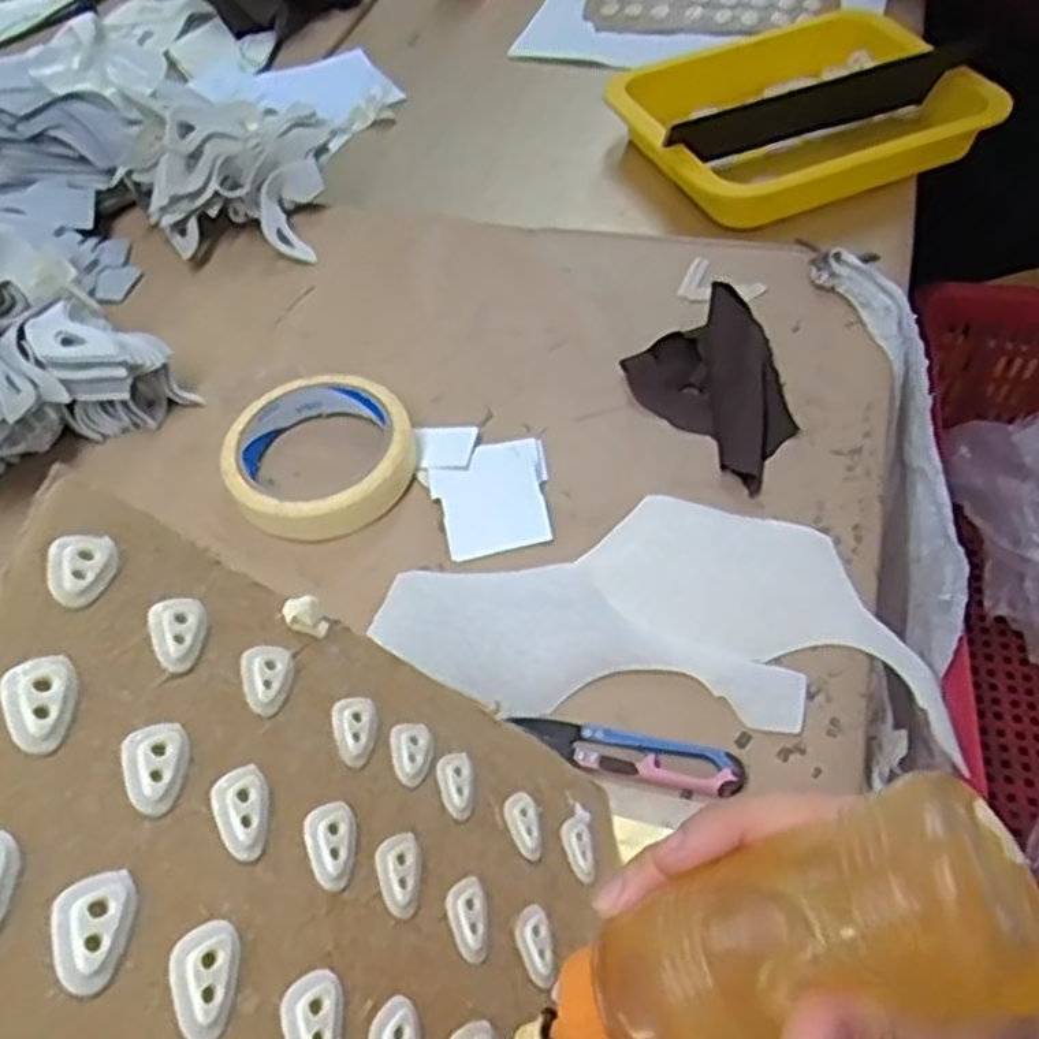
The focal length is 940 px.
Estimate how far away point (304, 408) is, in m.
0.486
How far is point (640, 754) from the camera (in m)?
0.391
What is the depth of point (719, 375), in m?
0.501
